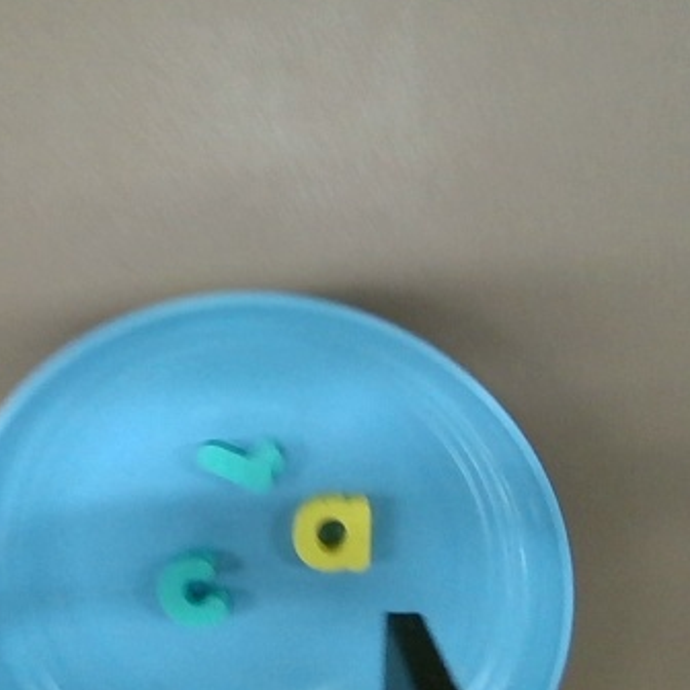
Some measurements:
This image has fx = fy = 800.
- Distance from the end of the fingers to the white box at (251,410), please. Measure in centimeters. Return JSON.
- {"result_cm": null}
